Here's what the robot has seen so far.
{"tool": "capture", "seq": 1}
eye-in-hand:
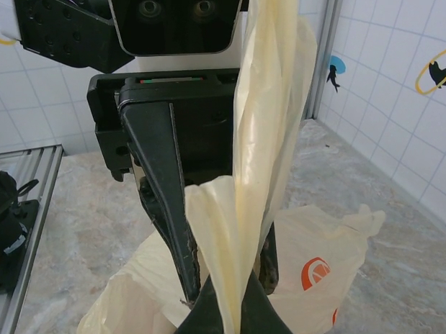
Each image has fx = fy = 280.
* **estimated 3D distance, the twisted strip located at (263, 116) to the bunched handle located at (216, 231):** 1.5 inches
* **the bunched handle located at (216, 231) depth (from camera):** 3.2 inches
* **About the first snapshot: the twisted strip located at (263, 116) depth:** 3.6 inches
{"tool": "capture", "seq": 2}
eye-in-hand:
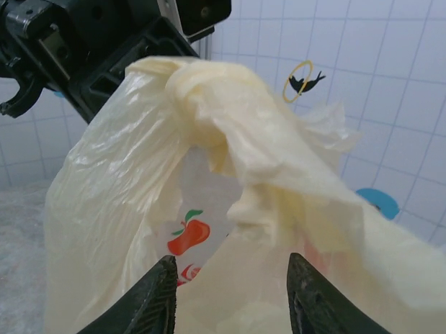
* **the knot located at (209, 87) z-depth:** 3.4 inches
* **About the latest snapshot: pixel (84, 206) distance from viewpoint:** 4.6 inches
